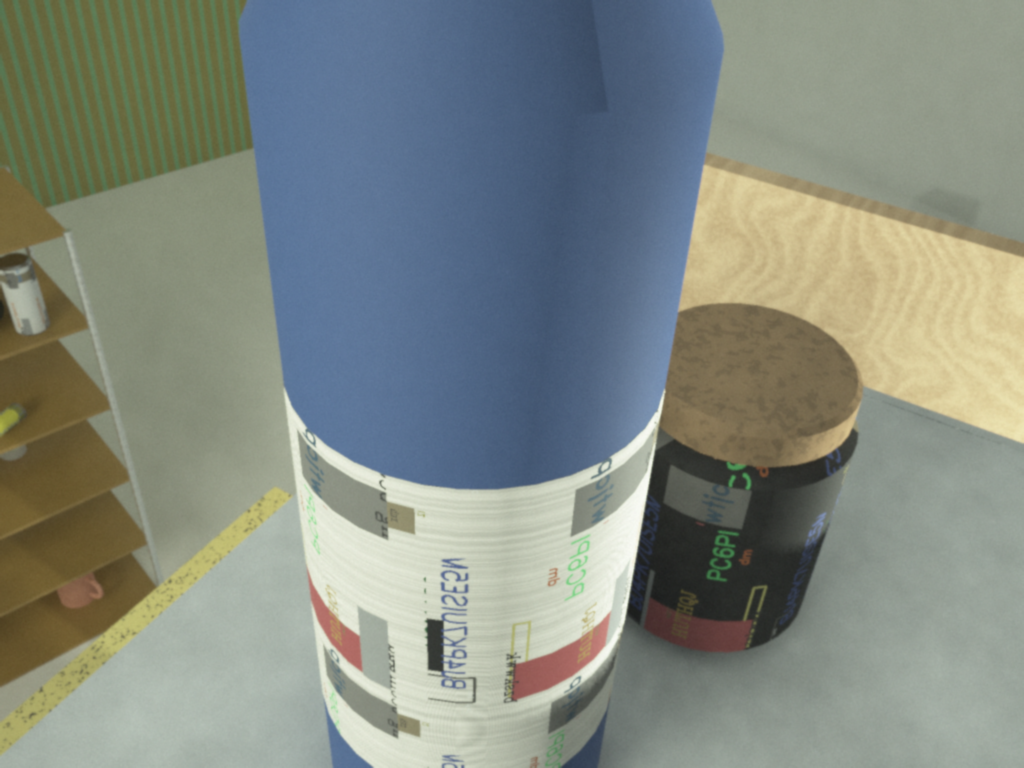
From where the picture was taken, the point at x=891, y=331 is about 70.5 centimeters away.
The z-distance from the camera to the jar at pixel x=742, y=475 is 30.3 centimeters.
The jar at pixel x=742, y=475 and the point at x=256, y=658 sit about 17.8 centimeters from each other.
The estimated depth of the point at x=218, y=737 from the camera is 32.5 centimeters.
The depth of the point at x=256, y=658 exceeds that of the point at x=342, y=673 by 8.9 centimeters.
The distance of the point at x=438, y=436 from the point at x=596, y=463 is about 3.5 centimeters.
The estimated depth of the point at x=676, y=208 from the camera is 18.1 centimeters.
